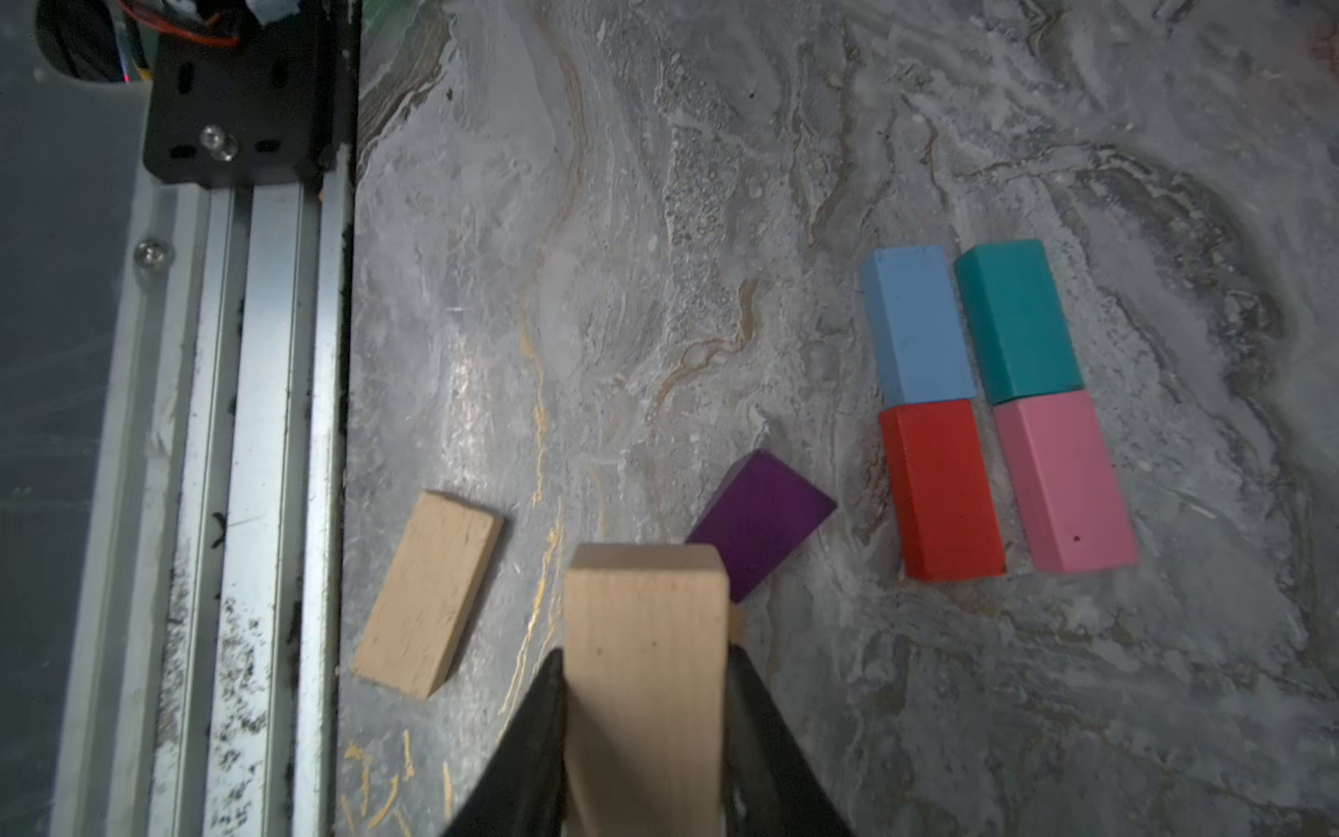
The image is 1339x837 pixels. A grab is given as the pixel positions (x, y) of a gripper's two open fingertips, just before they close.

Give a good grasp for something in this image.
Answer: [[369, 561], [503, 614]]

